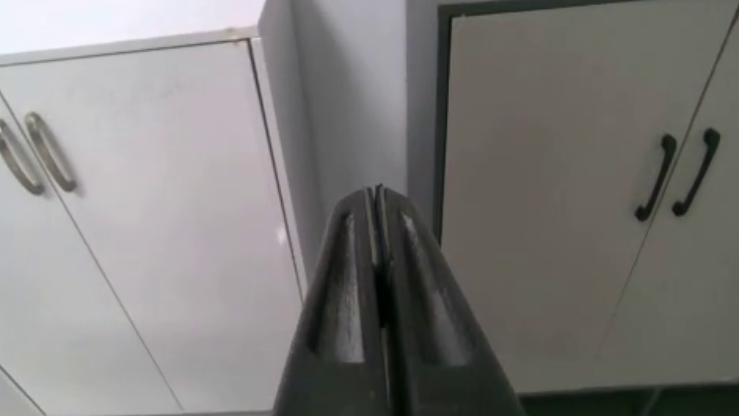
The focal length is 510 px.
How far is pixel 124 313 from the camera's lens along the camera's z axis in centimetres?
85.3

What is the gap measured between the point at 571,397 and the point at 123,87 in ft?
3.424

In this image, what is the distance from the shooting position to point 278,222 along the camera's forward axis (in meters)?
0.704

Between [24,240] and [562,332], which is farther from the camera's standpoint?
[562,332]

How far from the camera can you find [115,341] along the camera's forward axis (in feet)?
2.933

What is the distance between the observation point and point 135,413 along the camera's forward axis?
104.4cm

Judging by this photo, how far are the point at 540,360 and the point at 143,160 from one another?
0.847 meters

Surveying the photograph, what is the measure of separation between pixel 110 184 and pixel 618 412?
1072 mm

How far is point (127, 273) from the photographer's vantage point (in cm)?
77.4

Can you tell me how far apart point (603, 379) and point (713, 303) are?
0.289 meters

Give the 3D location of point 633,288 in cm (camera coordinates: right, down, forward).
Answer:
(44.8, 13.8, 89.6)

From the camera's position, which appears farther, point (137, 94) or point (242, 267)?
point (242, 267)

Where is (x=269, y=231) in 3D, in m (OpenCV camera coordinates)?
(-0.144, 0.033, 0.714)

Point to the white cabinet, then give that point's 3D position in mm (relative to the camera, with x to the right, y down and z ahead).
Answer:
[137,201], at (-313, -9, 667)

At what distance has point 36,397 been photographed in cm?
104.5

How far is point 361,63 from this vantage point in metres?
0.891

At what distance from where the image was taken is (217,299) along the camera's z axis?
2.705ft

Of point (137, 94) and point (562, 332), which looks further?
point (562, 332)
